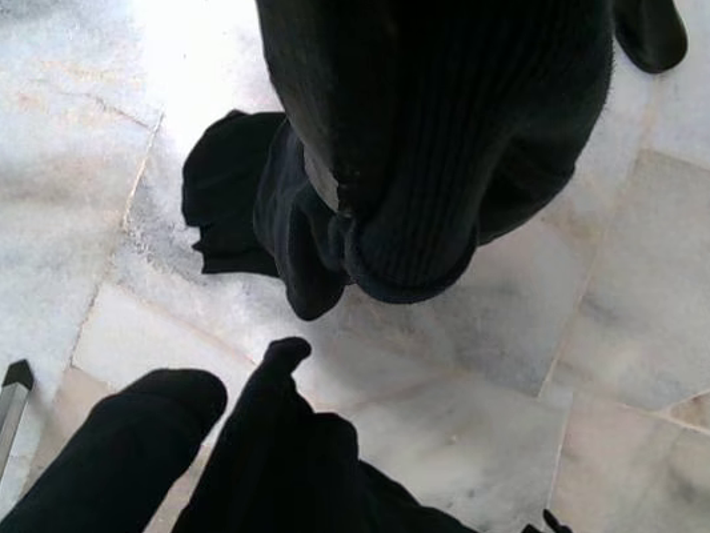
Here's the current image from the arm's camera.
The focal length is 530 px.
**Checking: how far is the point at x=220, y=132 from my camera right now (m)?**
0.578 m

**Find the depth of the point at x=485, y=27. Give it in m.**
0.080 m

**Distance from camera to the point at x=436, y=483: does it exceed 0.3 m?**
yes

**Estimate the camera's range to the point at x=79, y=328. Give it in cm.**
58.9 cm

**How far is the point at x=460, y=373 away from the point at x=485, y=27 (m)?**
0.555 m

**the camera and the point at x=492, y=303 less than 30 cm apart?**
no

